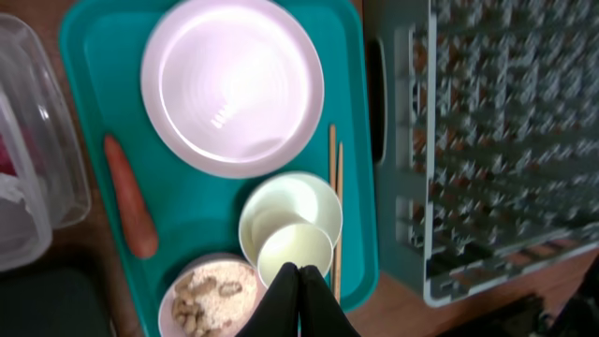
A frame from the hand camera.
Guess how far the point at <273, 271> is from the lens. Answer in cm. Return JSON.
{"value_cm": 28.9}
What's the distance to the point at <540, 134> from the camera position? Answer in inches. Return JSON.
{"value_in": 18.7}
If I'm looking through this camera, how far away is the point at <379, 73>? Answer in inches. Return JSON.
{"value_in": 14.2}
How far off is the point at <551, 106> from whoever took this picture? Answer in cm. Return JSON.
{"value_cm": 47.2}
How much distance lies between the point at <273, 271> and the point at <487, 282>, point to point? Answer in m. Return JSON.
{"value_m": 0.292}
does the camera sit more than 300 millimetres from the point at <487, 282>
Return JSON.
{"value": true}
